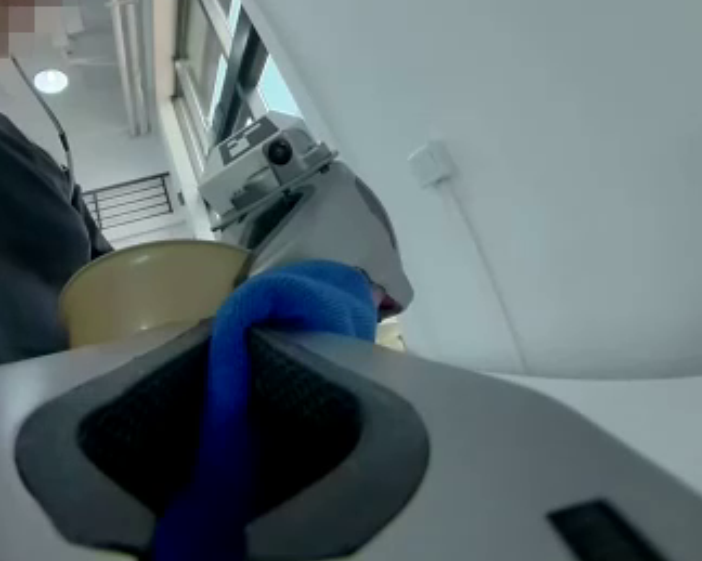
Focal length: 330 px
Find the difference in distance from the camera, pixel [219, 154] versus the bowl at [146, 284]. It may not be in the frame, in which case answer "absent".
Answer:
13.0 centimeters.
From where this photo was taken, how far away is pixel [135, 139]?
Answer:
398.7 centimeters.
Find any cloth. Give the pixel, then the depth in cm. It may not be in the frame, in which case answer "absent".
Answer:
[237, 416], 10.3 centimeters
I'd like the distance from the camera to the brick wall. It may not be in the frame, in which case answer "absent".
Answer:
absent
